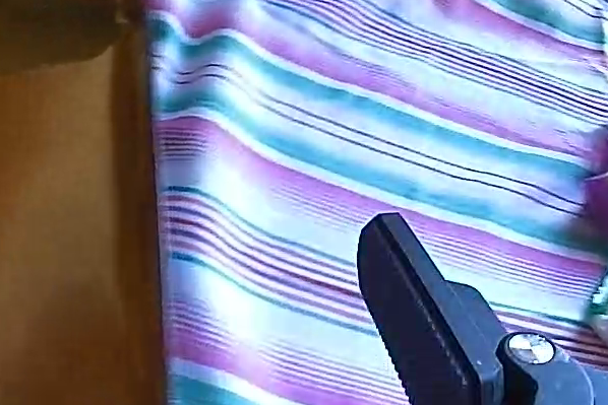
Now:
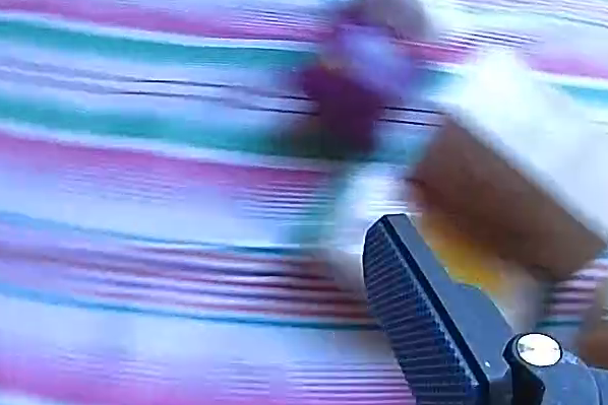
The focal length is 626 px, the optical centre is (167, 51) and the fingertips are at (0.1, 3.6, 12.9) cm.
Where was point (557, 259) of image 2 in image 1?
out of view
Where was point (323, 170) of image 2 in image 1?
[602, 263]
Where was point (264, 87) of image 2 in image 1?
[555, 190]
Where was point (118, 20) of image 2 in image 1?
[444, 113]
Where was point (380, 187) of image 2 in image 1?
out of view
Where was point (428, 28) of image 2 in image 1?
out of view
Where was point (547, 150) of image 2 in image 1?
out of view
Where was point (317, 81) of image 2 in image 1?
[600, 192]
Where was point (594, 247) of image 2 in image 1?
out of view
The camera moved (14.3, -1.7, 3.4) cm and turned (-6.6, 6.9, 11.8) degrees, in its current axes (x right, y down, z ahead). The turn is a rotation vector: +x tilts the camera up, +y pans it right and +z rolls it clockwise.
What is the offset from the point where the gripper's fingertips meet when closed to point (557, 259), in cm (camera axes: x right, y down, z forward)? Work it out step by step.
In image 1: out of view, so can't triangulate
Depth by eye ≈ 21.1 cm
Right of the camera ≈ 16.1 cm
Down from the camera ≈ 8.6 cm
Offset = (right, down, depth) − fingertips = (16.1, 8.6, 21.1) − (0.1, 3.6, 12.9) = (16.0, 5.0, 8.2) cm
Would the fingertips close on that exact spot? no
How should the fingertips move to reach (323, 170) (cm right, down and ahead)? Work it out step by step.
In image 1: (602, 263)
Lens distortion: too large to triangulate
Depth by eye ≈ 26.6 cm
Right of the camera ≈ 6.9 cm
Down from the camera ≈ 5.2 cm
Offset = (right, down, depth) − fingertips = (6.9, 5.2, 26.6) − (0.1, 3.6, 12.9) = (6.8, 1.6, 13.7) cm
Would the fingertips close on that exact spot? no
